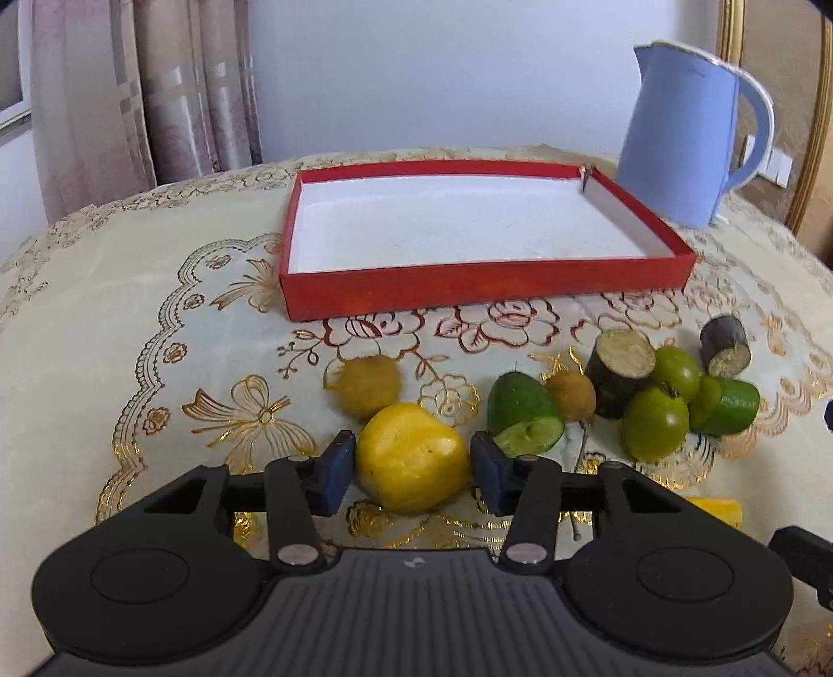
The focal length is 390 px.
Would the pale blue kettle located at (675, 158) survive a crop that discards the left half of the image?
yes
Suppose someone mistakenly exchanged the positions of the yellow fruit located at (412, 461) and the pale blue kettle located at (675, 158). Would the pale blue kettle located at (675, 158) end up on the left or right of the yellow fruit located at (412, 461) from this camera's view?
left
Suppose the yellow fruit located at (412, 461) and the pale blue kettle located at (675, 158) were shifted, keeping their distances from the camera, so it looked straight through both. Which would be at the back, the pale blue kettle located at (675, 158) or the yellow fruit located at (412, 461)?
the pale blue kettle
If a depth cutoff kept only the closer of the pale blue kettle located at (675, 158) and the yellow fruit located at (412, 461), would the pale blue kettle located at (675, 158) be kept?
no
